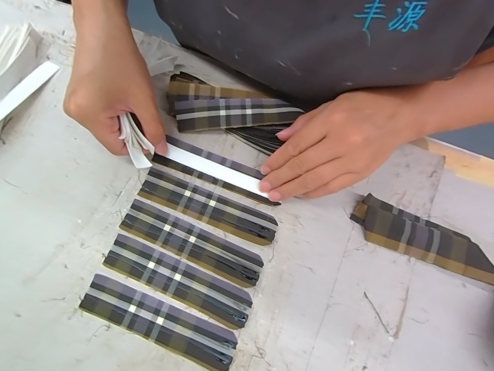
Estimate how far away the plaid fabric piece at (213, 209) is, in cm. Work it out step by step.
Edges: (145, 181), (275, 235)
True span ≈ 14.1 cm
Span in pixels = √((275 - 145)² + (235 - 181)²) = 141 px
Focal length ≈ 240 px
Depth = focal length · true span / span in pixels = 240 · 14.1 / 141 = 24.0 cm
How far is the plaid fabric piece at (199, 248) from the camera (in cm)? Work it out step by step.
Edges: (126, 213), (259, 274)
True span ≈ 14.1 cm
Span in pixels = √((259 - 126)² + (274 - 213)²) = 146 px
Depth = focal length · true span / span in pixels = 240 · 14.1 / 146 = 23.2 cm
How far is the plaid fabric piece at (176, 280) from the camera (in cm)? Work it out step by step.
Edges: (110, 249), (248, 316)
True span ≈ 14.0 cm
Span in pixels = √((248 - 110)² + (316 - 249)²) = 153 px
Depth = focal length · true span / span in pixels = 240 · 14.0 / 153 = 22.0 cm
